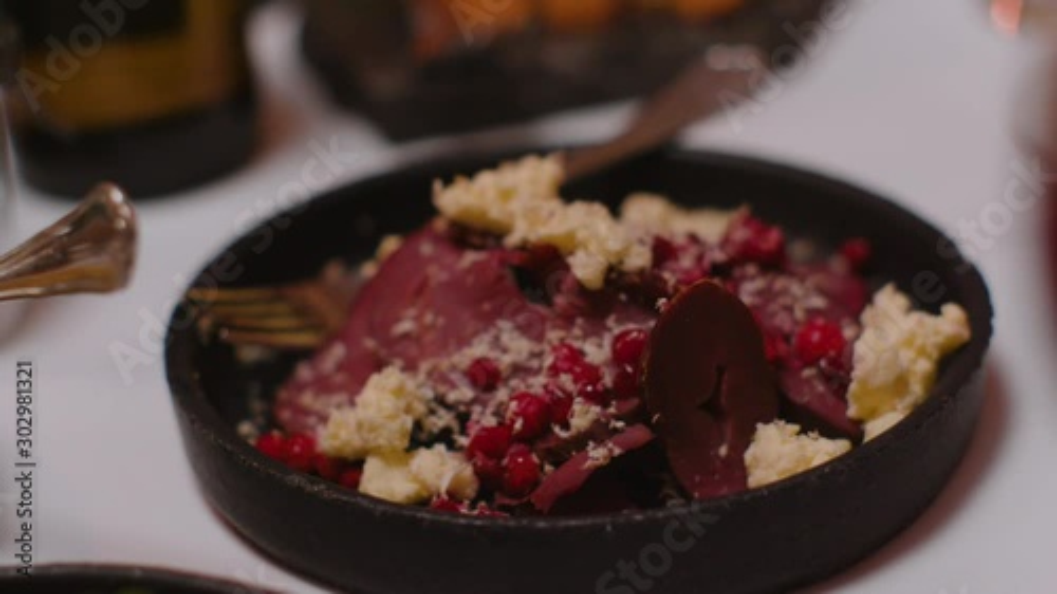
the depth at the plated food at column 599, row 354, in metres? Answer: 0.496 m.
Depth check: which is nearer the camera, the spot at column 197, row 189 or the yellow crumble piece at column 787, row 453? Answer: The yellow crumble piece at column 787, row 453.
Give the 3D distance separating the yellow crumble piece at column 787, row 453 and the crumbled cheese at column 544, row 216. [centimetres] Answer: 8.6 cm.
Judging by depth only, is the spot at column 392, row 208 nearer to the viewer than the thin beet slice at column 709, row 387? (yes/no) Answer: No.
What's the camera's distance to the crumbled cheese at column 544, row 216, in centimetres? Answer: 52.1 cm.
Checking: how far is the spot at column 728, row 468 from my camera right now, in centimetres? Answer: 48.5 cm.
